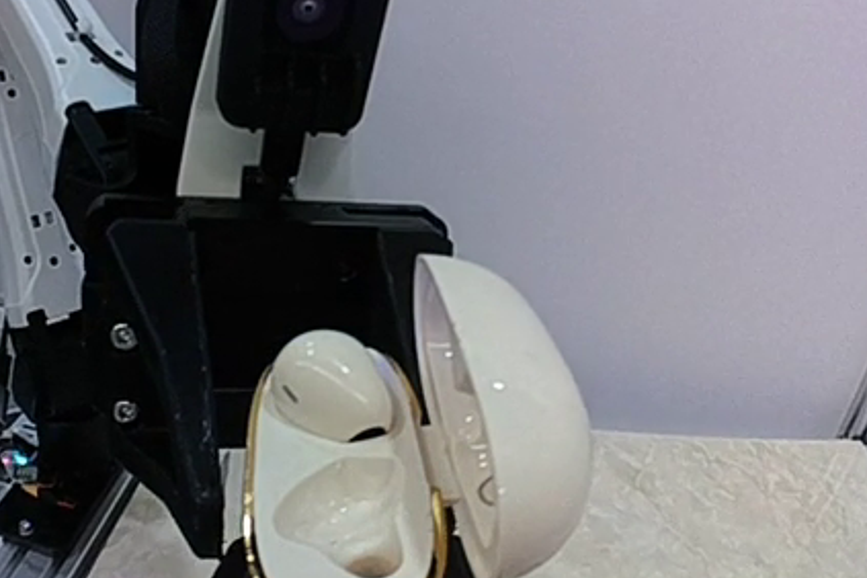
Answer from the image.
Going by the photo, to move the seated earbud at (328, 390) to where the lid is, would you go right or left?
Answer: right
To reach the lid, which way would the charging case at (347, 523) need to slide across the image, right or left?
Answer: right
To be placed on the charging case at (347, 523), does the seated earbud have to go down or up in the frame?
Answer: down
